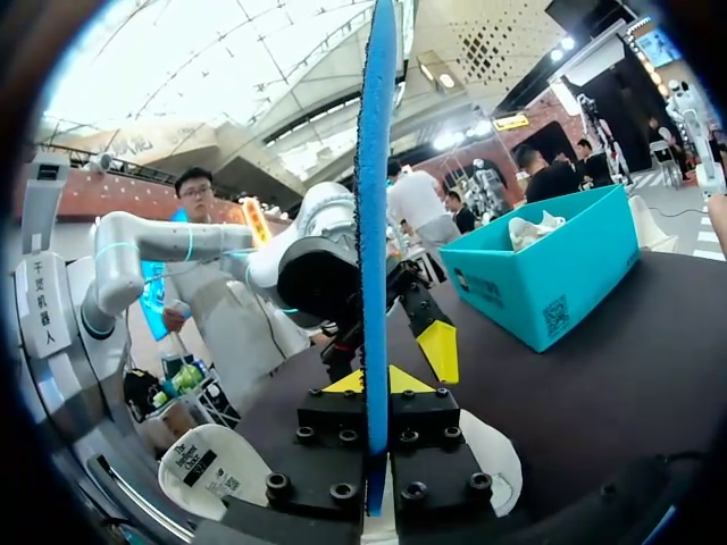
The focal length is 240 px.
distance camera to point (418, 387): 3.5 in
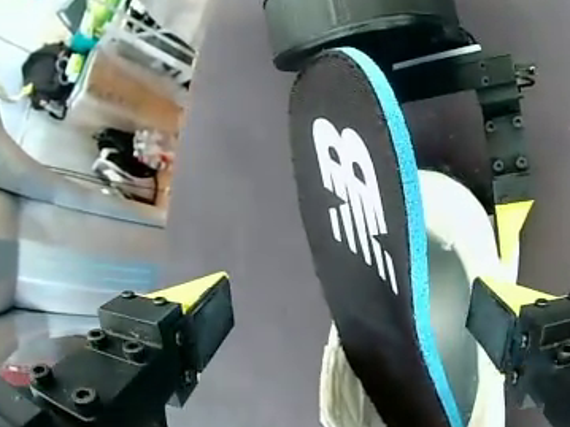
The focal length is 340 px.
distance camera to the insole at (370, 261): 4.3 in
